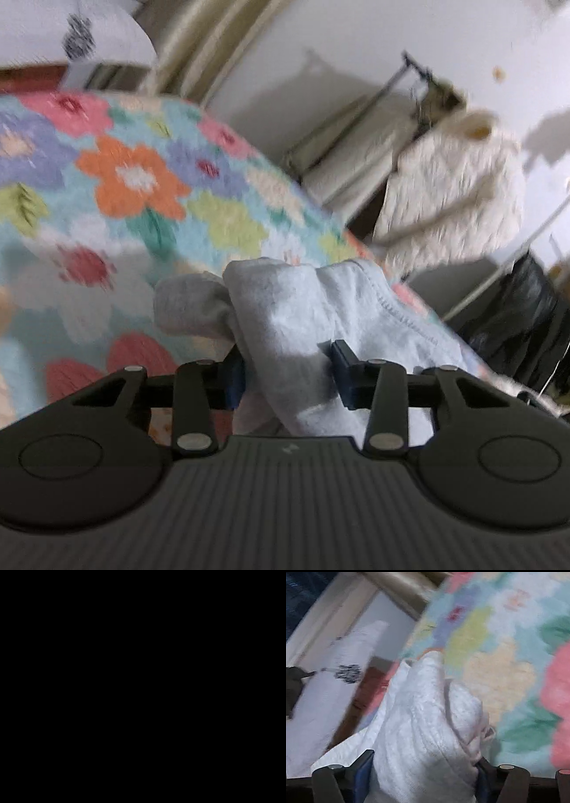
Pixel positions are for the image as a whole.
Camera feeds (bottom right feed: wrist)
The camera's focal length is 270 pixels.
Range to the spot at <460, 633>? A rough figure will do. Answer: Roughly 0.47 meters.
does the spot at <532, 764> exceed 0.09 meters in distance from the camera Answer: yes
Distance between the spot at <295, 616> and the spot at <542, 767> please
A rough figure will do. Answer: I'd say 1.30 meters.
Let me know the depth of the spot at <397, 622>. A rough figure will do. Answer: Estimated at 1.14 meters.
Which is the more faraway one, the spot at <347, 574> or the spot at <455, 635>? Answer: The spot at <347, 574> is the farther one.
